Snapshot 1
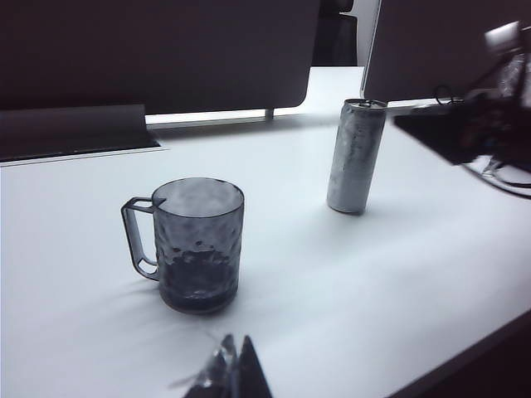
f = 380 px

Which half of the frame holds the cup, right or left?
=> Left
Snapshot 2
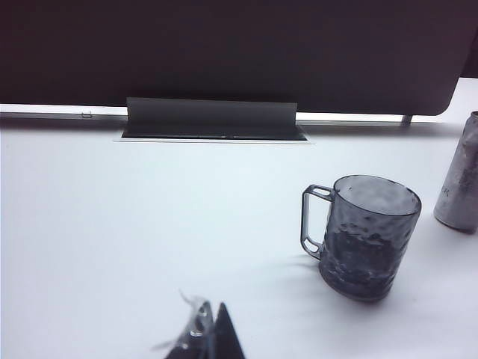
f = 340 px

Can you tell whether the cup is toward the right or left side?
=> Right
